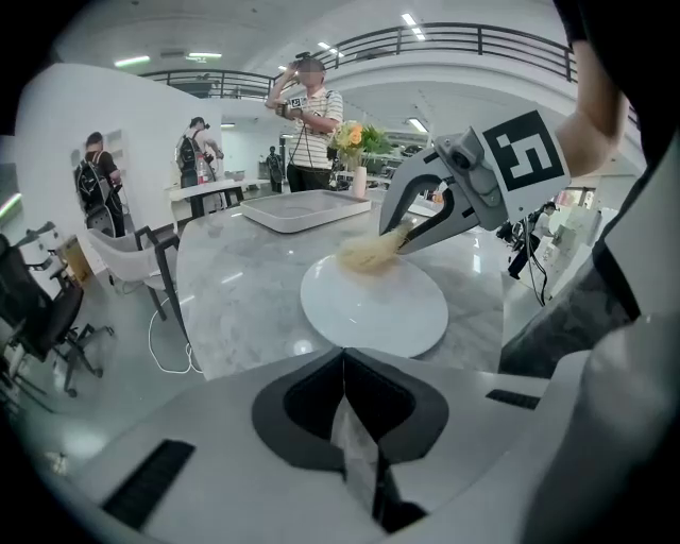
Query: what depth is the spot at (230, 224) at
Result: 30.6 cm
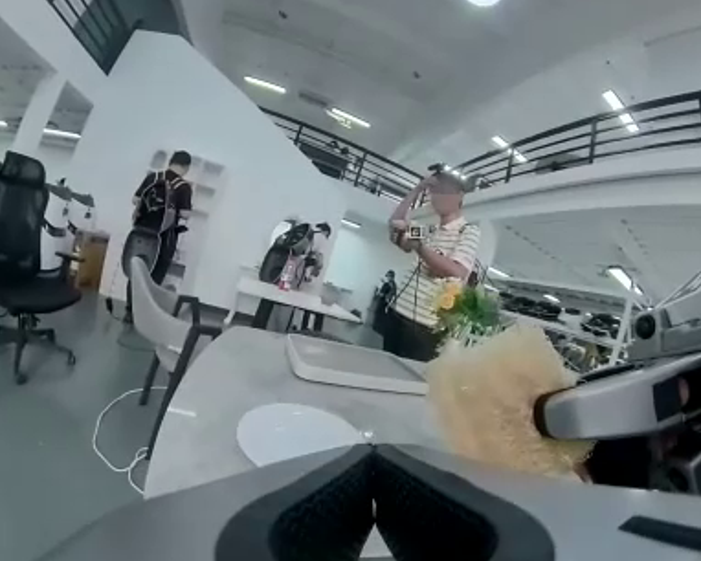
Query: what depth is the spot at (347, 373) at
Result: 50.4 cm
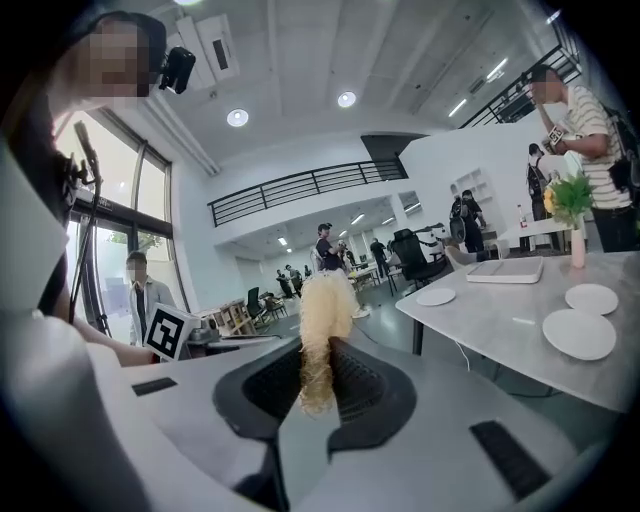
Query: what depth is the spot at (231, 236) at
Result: 350.6 cm
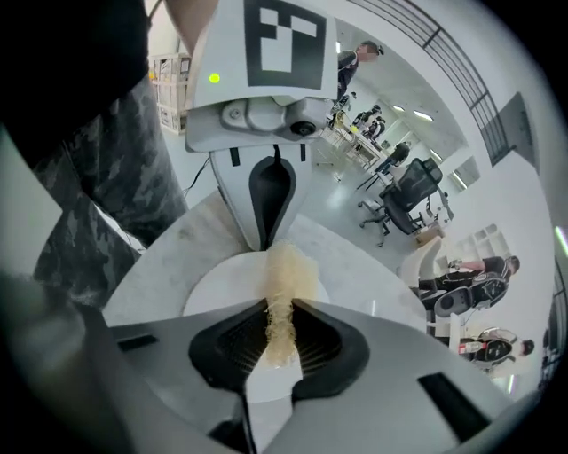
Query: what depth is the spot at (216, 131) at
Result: 6.0 cm
